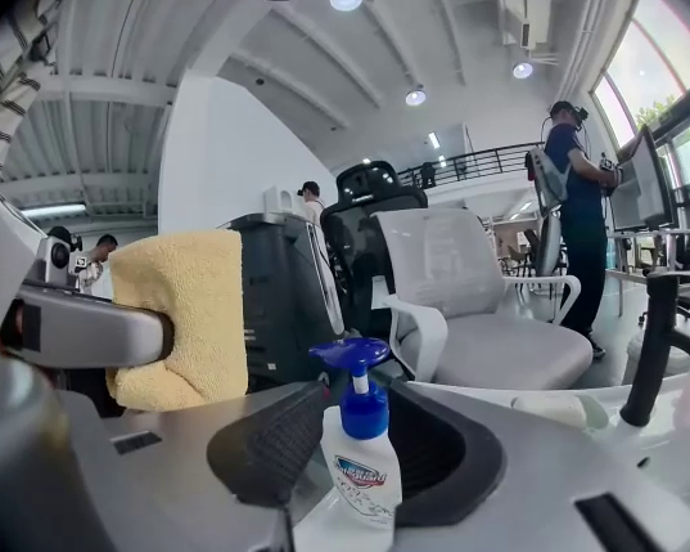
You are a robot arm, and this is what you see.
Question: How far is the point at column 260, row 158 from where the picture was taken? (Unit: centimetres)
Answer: 230.9 cm

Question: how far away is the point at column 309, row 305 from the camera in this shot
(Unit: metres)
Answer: 1.030 m

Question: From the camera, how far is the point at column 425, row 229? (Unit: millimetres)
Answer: 698 mm

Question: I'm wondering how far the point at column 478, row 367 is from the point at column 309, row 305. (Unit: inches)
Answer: 33.3 in

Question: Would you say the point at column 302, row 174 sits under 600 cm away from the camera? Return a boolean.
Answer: true

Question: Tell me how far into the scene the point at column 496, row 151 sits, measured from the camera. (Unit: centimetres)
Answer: 396.8 cm

